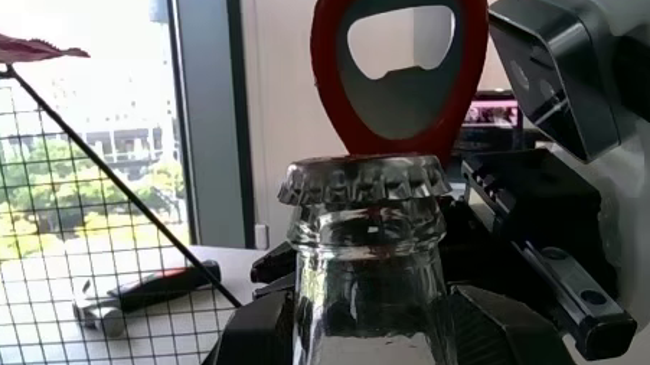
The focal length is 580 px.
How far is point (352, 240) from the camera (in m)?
0.091
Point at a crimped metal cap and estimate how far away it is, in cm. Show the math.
Pixel: (342, 179)
Edge pixels: (282, 182), (445, 178)
Size in the image = sqrt((445 - 282)^2 + (182 - 178)^2) = 163 px
True size ≈ 2.7 cm
Depth = focal length * true size / size in the image = 580 * 2.7 / 163 = 9.6 cm
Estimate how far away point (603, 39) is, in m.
0.132
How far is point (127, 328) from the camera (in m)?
0.499
